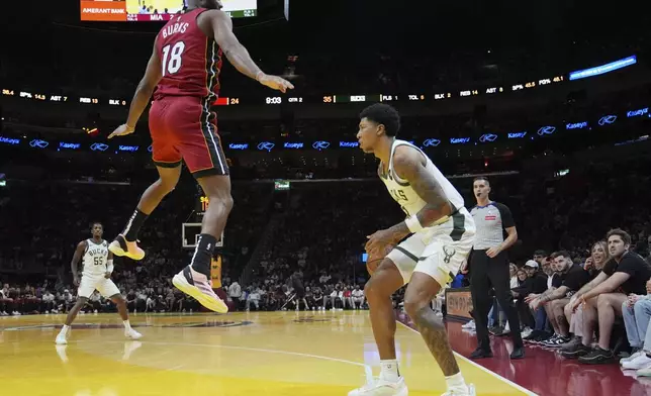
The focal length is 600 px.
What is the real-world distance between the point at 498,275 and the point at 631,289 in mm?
1395

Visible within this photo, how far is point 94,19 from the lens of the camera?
762 inches

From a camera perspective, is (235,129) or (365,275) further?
(235,129)

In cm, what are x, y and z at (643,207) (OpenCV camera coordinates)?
(1271, 38, 2398)

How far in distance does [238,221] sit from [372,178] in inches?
323

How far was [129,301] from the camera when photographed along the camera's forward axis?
2192 centimetres

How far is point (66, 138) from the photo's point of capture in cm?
3322

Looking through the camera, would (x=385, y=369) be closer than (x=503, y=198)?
Yes

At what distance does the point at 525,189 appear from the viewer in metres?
31.3

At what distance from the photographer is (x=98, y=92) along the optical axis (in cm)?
3366

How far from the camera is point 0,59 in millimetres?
31891

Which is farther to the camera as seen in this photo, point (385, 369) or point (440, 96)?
point (440, 96)

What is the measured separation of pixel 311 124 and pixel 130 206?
1133cm

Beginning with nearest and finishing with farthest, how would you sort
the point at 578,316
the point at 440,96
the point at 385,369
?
the point at 385,369 < the point at 578,316 < the point at 440,96

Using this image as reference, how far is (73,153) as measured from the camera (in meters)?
34.1

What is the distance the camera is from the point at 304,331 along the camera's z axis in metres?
10.9

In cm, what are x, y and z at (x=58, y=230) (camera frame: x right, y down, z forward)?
(-1323, 163, 2969)

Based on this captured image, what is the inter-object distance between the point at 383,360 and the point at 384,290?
49 centimetres

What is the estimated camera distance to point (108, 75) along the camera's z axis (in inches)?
1371

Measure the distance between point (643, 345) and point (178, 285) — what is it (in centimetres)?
442

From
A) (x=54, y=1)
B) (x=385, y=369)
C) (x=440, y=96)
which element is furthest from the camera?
(x=440, y=96)

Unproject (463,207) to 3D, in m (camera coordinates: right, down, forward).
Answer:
(0.97, 0.07, 4.23)

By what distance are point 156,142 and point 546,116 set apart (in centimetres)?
3061
